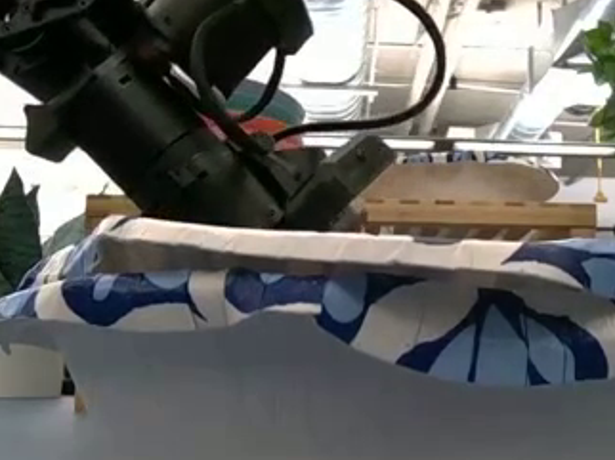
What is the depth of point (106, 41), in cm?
34.1
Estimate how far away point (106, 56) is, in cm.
34.2
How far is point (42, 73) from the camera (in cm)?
31.7
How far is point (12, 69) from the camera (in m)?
0.312
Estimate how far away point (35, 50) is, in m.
0.311
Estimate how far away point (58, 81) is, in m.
0.327
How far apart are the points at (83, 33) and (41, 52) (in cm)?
2.4
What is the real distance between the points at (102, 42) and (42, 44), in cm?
3.4
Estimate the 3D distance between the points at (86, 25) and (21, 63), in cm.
3.8
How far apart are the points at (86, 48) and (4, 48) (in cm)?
3.9
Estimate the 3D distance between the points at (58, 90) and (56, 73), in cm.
1.5
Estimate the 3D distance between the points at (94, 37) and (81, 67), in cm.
1.8
